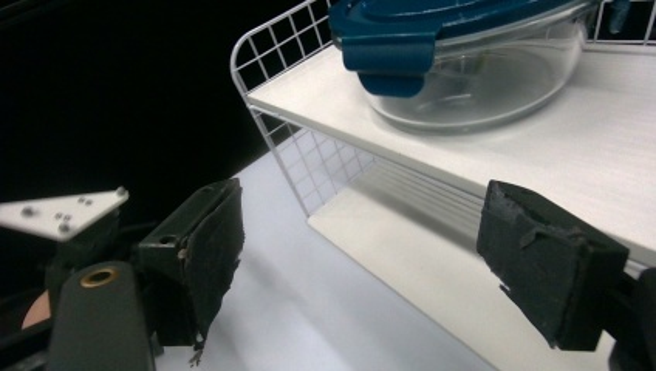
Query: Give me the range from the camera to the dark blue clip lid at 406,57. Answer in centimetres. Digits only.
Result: 15.2
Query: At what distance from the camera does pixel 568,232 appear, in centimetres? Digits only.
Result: 6.6
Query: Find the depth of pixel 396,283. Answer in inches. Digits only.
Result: 13.4
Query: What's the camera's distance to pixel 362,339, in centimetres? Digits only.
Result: 32.3
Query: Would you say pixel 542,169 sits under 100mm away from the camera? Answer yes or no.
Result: No.
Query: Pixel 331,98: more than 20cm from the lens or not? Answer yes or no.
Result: Yes.
